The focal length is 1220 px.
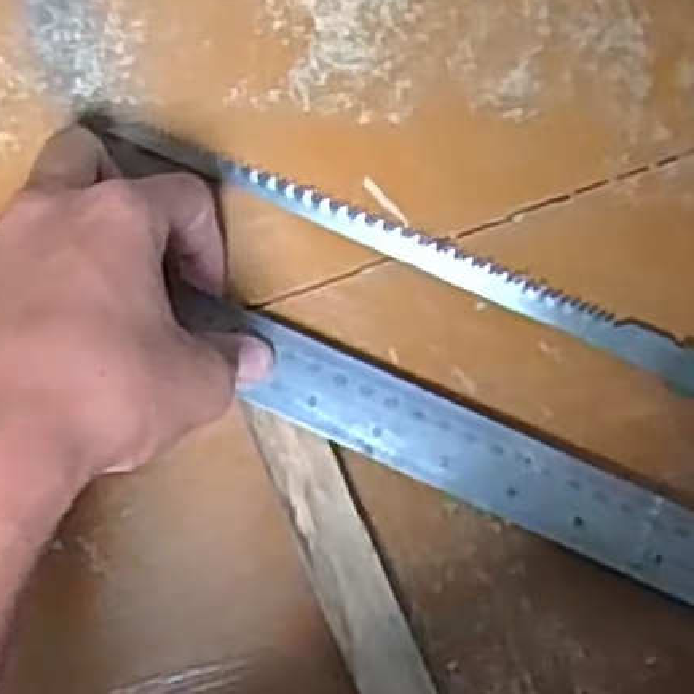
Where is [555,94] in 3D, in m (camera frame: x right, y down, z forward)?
(0.077, -0.093, 0.448)

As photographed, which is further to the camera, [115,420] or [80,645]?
[80,645]

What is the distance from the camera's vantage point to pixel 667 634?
432 millimetres

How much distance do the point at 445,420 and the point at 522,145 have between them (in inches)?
4.15

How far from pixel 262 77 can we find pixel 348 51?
3.3cm

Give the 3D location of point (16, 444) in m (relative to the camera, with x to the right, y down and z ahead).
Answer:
(-0.085, 0.025, 0.311)

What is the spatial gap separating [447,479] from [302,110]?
143 millimetres

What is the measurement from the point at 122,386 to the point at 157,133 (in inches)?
5.35

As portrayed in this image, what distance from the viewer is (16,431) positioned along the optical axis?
31.3 centimetres

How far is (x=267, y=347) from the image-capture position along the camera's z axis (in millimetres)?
428

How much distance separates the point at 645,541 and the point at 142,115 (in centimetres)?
23.4

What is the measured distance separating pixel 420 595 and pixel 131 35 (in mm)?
229

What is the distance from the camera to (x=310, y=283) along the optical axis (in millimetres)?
445

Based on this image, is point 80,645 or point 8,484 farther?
point 80,645

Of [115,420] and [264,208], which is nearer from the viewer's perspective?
[115,420]

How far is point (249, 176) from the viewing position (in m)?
0.44

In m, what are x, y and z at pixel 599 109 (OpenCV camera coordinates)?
(0.093, -0.088, 0.448)

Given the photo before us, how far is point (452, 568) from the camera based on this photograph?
0.44 metres

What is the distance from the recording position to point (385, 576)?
0.43 metres

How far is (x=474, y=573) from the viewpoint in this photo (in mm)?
435

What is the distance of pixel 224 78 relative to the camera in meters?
0.44
